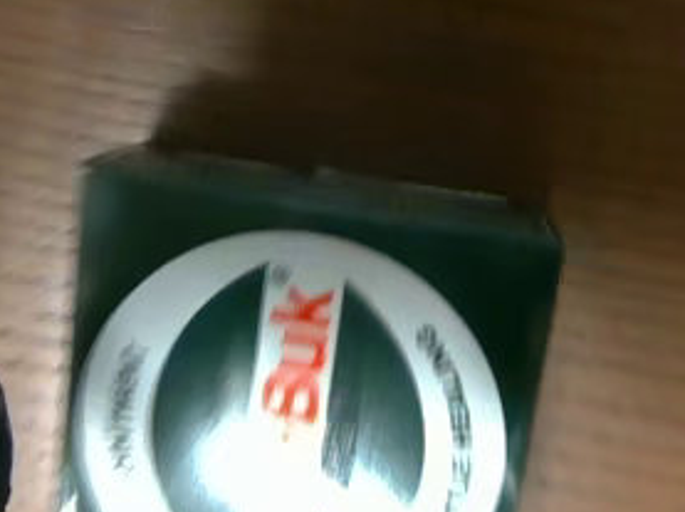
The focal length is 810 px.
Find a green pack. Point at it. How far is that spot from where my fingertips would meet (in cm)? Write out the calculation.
Where the fingertips would meet: pixel (379, 446), depth ≈ 9.5 cm
Green pack: pixel (315, 307), depth ≈ 10.2 cm
Ahead = object depth − fingertip depth = 10.2 − 9.5 = 0.7 cm
Right of the fingertips ≈ -0.8 cm
Down from the fingertips ≈ -1.5 cm
Total distance = √(ahead² + right² + down²) = √(0.7² + (-0.8)² + (-1.5)²) = 1.8 cm
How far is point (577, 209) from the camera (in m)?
0.12
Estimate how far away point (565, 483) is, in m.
0.13
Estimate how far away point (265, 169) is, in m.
0.12
